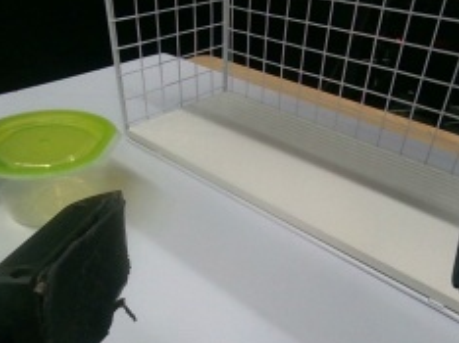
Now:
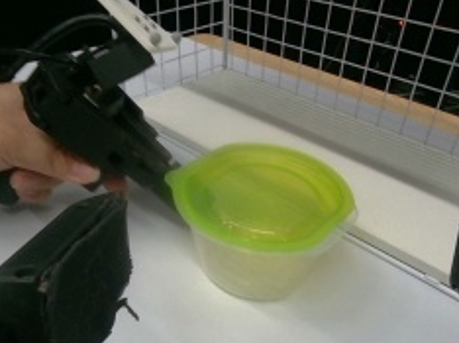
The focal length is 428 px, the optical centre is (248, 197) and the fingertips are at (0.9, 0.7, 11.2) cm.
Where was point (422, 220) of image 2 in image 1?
[424, 241]
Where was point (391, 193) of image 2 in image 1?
[391, 214]
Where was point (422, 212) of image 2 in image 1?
[424, 233]
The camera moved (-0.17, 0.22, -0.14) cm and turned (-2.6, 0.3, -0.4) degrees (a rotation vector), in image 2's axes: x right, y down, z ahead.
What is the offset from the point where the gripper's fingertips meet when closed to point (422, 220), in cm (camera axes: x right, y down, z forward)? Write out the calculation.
Same point in image 1: (424, 241)
Lens distortion: small
Without the rotation = (424, 241) rotated by (2.6, -0.3, 0.4) degrees = (421, 223)
Shift in y = 223 - 220 = 3 px, too small to triangulate
Depth by eye ≈ 31.8 cm
Right of the camera = (x - centre x) · depth / focal length = (422 - 248) · 31.8 / 428 = 12.9 cm
Down from the camera = (y - centre y) · depth / focal length = (220 - 197) · 31.8 / 428 = 1.7 cm
Offset = (right, down, depth) - fingertips = (12.9, 1.7, 31.8) - (0.9, 0.7, 11.2) = (12.0, 1.0, 20.6) cm
Between the fingers? no
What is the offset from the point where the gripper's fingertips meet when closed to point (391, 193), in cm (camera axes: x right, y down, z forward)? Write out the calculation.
Same point in image 1: (391, 214)
Lens distortion: small
Without the rotation = (391, 214) rotated by (2.6, -0.3, 0.4) degrees = (388, 196)
Shift in x = 388 - 391 = -3 px, too small to triangulate
Depth by eye ≈ 34.4 cm
Right of the camera = (x - centre x) · depth / focal length = (391 - 248) · 34.4 / 428 = 11.5 cm
Down from the camera = (y - centre y) · depth / focal length = (193 - 197) · 34.4 / 428 = -0.3 cm
Offset = (right, down, depth) - fingertips = (11.5, -0.3, 34.4) - (0.9, 0.7, 11.2) = (10.6, -1.0, 23.2) cm
Between the fingers? no
